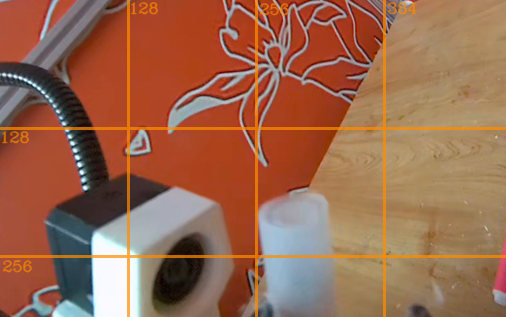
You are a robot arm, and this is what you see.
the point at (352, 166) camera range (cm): 63.4
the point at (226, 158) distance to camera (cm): 73.6
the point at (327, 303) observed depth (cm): 9.4
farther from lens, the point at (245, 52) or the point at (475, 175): point at (245, 52)
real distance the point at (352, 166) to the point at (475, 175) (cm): 24.3
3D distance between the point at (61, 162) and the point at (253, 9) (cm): 36.7
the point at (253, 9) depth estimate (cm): 75.2
